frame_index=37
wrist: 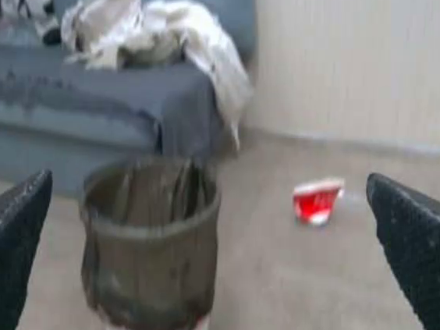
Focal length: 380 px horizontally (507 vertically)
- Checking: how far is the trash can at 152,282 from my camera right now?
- 23.0 in.
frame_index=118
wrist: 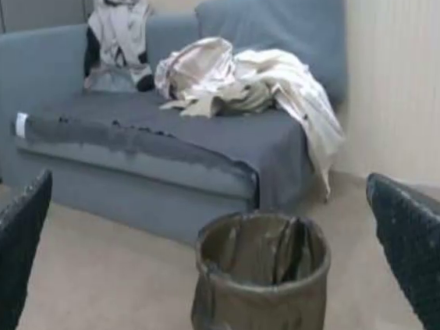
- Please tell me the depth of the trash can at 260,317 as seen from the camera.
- 25.4 in.
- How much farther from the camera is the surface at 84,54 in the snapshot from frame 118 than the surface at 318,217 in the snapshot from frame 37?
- 37.0 in.
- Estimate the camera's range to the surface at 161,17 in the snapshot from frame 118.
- 75.0 in.
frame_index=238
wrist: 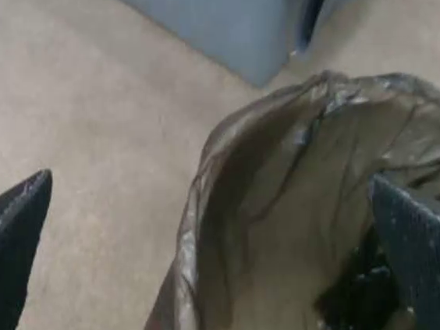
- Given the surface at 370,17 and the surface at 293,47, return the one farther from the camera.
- The surface at 370,17.
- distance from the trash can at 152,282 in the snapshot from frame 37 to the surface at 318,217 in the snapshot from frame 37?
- 26.5 in.
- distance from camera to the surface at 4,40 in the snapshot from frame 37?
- 69.3 in.
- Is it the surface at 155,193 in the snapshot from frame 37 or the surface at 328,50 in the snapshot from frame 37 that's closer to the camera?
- The surface at 155,193 in the snapshot from frame 37.
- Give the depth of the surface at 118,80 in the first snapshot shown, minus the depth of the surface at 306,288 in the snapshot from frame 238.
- 31.7 in.
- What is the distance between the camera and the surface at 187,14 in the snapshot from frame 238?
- 26.9 in.
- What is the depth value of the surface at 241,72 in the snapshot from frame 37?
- 57.9 in.
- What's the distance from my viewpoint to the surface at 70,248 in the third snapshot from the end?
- 40.3 in.
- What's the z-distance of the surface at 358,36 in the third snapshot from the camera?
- 32.1 in.
